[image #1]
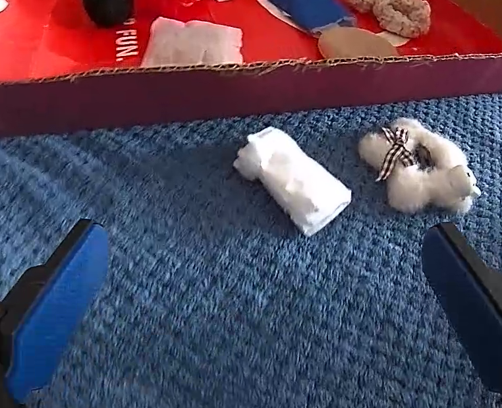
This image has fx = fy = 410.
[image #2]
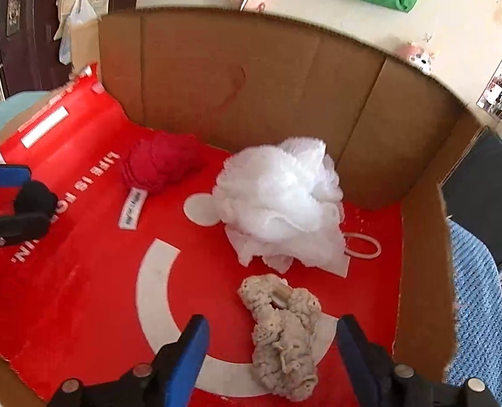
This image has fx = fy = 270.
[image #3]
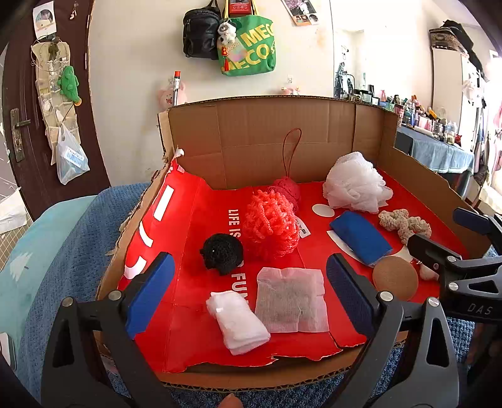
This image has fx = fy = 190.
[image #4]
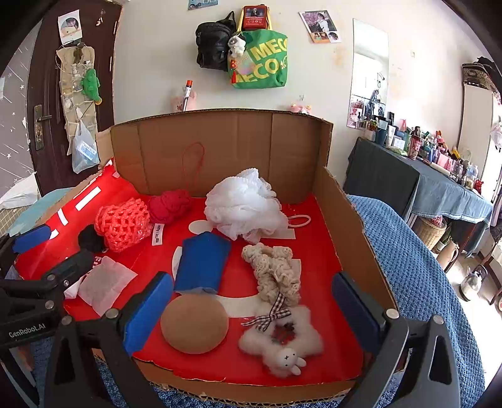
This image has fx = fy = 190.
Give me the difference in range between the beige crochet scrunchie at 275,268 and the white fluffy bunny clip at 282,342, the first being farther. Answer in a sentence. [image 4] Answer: It's 42 mm farther away.
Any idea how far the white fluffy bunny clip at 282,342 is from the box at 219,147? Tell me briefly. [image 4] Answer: Close to 247 mm.
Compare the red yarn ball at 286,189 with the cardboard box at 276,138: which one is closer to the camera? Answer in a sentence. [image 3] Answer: The red yarn ball sits closer.
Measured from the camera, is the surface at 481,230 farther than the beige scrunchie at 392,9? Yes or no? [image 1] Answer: no
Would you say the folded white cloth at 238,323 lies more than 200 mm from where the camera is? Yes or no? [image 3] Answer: no
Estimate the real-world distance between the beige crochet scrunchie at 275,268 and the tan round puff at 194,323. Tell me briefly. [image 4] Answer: roughly 79 mm
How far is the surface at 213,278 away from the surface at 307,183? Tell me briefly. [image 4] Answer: Just about 195 mm.
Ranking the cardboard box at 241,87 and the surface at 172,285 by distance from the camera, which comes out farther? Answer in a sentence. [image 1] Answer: The cardboard box at 241,87 is more distant.
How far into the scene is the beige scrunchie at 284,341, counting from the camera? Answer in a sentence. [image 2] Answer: It's 118 mm away.
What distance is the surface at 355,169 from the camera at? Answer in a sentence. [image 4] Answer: Its depth is about 1129 mm.
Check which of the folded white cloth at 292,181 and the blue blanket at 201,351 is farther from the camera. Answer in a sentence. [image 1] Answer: The folded white cloth is the more distant one.
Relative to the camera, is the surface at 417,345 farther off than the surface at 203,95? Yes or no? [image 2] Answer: no
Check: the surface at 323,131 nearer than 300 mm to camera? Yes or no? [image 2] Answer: yes
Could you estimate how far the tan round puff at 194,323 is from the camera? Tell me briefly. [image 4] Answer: Roughly 127 mm.
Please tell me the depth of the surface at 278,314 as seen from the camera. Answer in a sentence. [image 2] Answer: It's about 134 mm away.
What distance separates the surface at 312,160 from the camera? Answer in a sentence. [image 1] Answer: Its depth is about 177 mm.
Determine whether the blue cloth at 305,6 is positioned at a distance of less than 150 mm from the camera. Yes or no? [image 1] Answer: no
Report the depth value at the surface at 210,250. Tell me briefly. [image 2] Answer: Approximately 180 mm.
